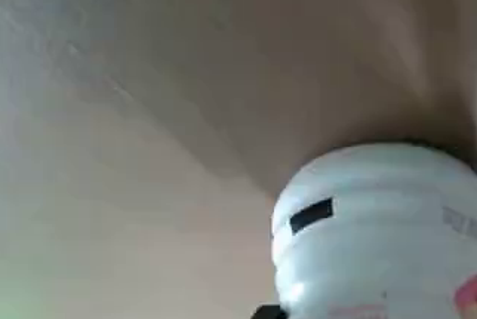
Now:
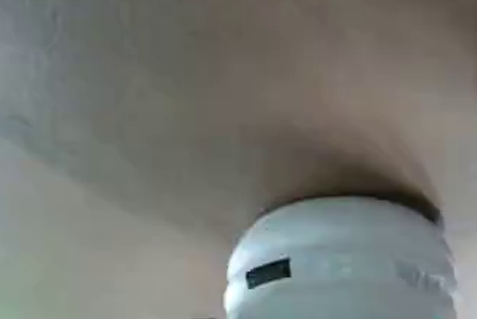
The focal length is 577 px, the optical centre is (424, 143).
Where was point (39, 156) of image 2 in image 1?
[93, 90]
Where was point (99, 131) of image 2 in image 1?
[156, 63]
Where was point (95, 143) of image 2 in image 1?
[150, 76]
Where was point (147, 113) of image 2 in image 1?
[205, 44]
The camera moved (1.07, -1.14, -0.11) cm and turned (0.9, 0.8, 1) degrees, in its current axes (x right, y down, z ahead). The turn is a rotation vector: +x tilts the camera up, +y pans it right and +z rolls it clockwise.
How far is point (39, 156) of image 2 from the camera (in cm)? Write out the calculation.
Same point in image 1: (93, 90)
Lens distortion: too large to triangulate
Estimated depth: about 12.9 cm
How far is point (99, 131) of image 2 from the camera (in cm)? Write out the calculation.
Same point in image 1: (156, 63)
Lens distortion: small
Without the rotation = (156, 63) rotated by (-0.9, -0.8, -1) degrees = (145, 76)
Shift in y = 76 - 131 = -55 px
Pixels from centre = 76 - 143 = -67 px
Depth = (focal length * move down - pixels from centre * move ahead) / shift = (577 * (-1.14) - (-67) * (-0.11)) / (-55) = (-657.78 - 7.37) / (-55) = -665.15 / (-55) = 12.1 cm
